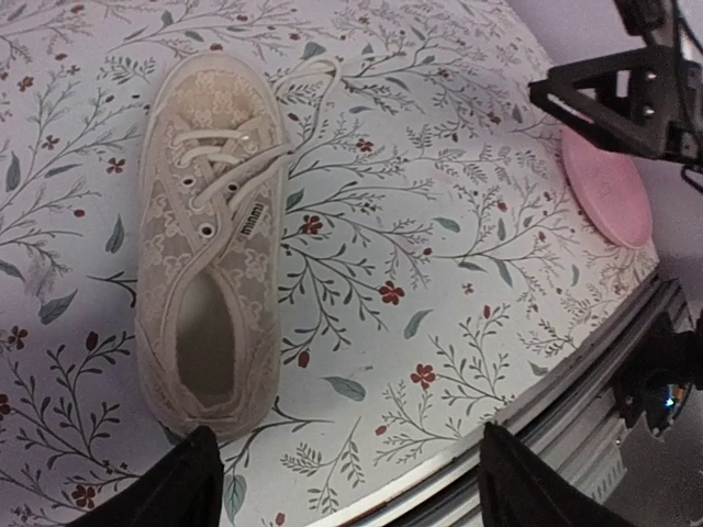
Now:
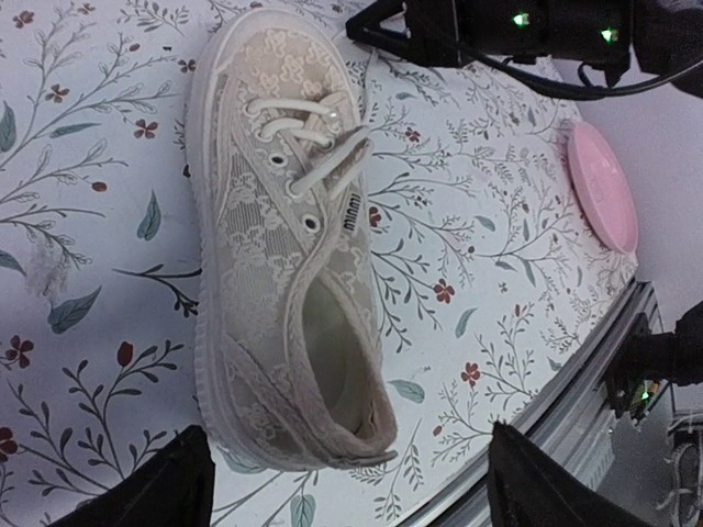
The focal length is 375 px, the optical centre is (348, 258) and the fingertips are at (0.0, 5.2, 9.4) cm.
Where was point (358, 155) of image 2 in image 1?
[265, 169]
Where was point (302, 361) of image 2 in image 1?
[170, 335]
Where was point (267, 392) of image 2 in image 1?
[150, 360]
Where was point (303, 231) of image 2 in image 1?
[197, 236]
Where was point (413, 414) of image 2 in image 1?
[351, 411]
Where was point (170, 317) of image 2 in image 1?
[127, 313]
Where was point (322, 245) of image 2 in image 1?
[209, 247]
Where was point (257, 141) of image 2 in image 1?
[175, 168]
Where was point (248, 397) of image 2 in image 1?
[142, 364]
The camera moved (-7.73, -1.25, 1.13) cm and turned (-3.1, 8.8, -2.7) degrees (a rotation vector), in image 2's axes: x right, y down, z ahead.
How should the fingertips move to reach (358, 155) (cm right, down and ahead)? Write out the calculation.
In image 1: (265, 169)
Lens distortion: small
Corrected for the turn = (265, 169) rotated by (3.1, -8.8, 2.7) degrees = (205, 137)
Disparity in x = 205 - 358 = -153 px
Pixels from centre = 205 - 348 = -143 px
Depth = (focal length * move right - pixels from centre * move ahead) / disparity = (375 * (-7.73) - (-143) * 1.13) / (-153) = (-2898.75 - (-161.59)) / (-153) = -2737.16 / (-153) = 17.9 cm
Right of the camera = (x - centre x) * depth / focal length = (358 - 348) * 17.9 / 375 = 0.5 cm
Down from the camera = (y - centre y) * depth / focal length = (155 - 258) * 17.9 / 375 = -4.9 cm
Offset = (right, down, depth) - fingertips = (0.5, -4.9, 17.9) - (0.0, 5.2, 9.4) = (0.5, -10.1, 8.5) cm
Is that point where the fingertips would close? no
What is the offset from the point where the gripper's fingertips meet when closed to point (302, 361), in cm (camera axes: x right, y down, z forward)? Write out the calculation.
In image 1: (170, 335)
Lens distortion: too large to triangulate
Estimated depth ≈ 11.6 cm
Right of the camera = (x - centre x) * depth / focal length = (302 - 348) * 11.6 / 375 = -1.4 cm
Down from the camera = (y - centre y) * depth / focal length = (361 - 258) * 11.6 / 375 = 3.2 cm
Offset = (right, down, depth) - fingertips = (-1.4, 3.2, 11.6) - (0.0, 5.2, 9.4) = (-1.4, -2.0, 2.2) cm
Is that point where the fingertips would close? no
